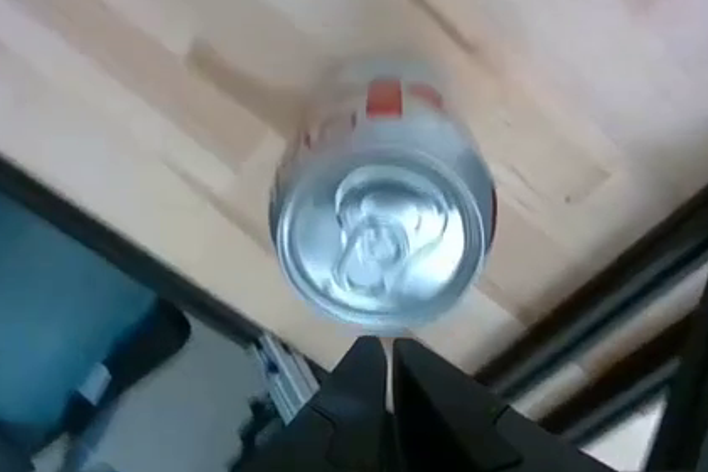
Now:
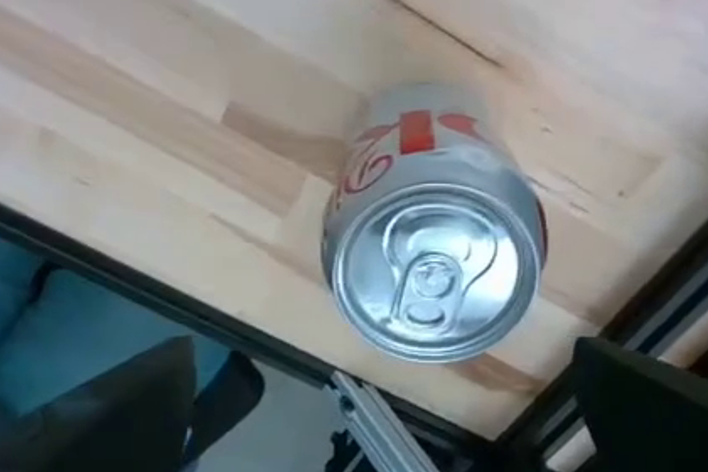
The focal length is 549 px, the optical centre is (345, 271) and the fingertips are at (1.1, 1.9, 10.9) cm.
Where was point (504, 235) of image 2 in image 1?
[456, 212]
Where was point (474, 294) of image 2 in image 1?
[416, 267]
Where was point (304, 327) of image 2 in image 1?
[238, 284]
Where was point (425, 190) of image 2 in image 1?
[386, 156]
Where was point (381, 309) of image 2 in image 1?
[322, 269]
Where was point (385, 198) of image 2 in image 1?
[344, 157]
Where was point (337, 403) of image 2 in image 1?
[262, 366]
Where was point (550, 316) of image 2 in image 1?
[481, 307]
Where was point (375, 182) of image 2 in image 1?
[336, 141]
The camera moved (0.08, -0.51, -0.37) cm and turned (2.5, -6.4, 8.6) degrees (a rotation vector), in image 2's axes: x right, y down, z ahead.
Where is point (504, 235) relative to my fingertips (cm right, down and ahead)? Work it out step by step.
In image 1: (456, 212)
Lens distortion: small
With the camera's turn undone = (456, 212) rotated by (-2.5, 6.4, -8.6) degrees = (512, 214)
Disparity in y = 214 - 235 = -21 px
Pixels from centre = 214 - 271 = -57 px
Depth = (focal length · move down - pixels from centre · move ahead) / disparity = (549 · (-0.51) - (-57) · (-0.37)) / (-21) = (-279.99 - 21.09) / (-21) = -301.08 / (-21) = 14.3 cm
Right of the camera = (x - centre x) · depth / focal length = (504 - 345) · 14.3 / 549 = 4.1 cm
Down from the camera = (y - centre y) · depth / focal length = (235 - 271) · 14.3 / 549 = -0.9 cm
From the fingertips = (right, down, depth) - fingertips = (4.1, -0.9, 14.3) - (1.1, 1.9, 10.9) = (3.0, -2.8, 3.4) cm
Between the fingers? no
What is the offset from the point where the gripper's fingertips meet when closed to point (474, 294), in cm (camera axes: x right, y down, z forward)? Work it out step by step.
In image 1: (416, 267)
Lens distortion: small
With the camera's turn undone = (416, 267) rotated by (-2.5, 6.4, -8.6) degrees = (480, 276)
Disparity in y = 276 - 294 = -18 px
Pixels from centre = 276 - 271 = 5 px
Depth = (focal length · move down - pixels from centre · move ahead) / disparity = (549 · (-0.51) - 5 · (-0.37)) / (-18) = (-279.99 - (-1.85)) / (-18) = -278.14 / (-18) = 15.5 cm
Right of the camera = (x - centre x) · depth / focal length = (474 - 345) · 15.5 / 549 = 3.6 cm
Down from the camera = (y - centre y) · depth / focal length = (294 - 271) · 15.5 / 549 = 0.6 cm
From the fingertips = (right, down, depth) - fingertips = (3.6, 0.6, 15.5) - (1.1, 1.9, 10.9) = (2.5, -1.3, 4.6) cm
Between the fingers? no
